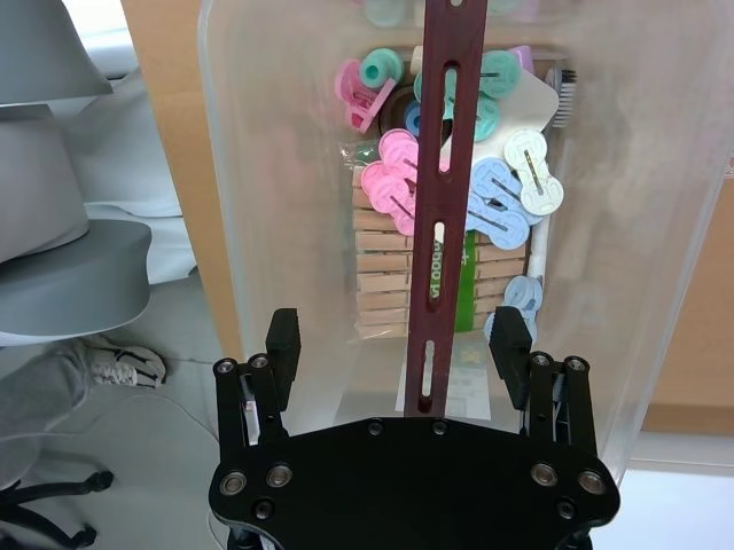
What's the distance from my viewpoint to the clothespins near (396, 177) in cm? Number only.
Answer: 26.0
distance camera point (640, 435)
Measure in cm. Number only.
Answer: 37.8
20 centimeters: is point (609, 42) farther than that from the camera? (Y/N)
Answer: Y.
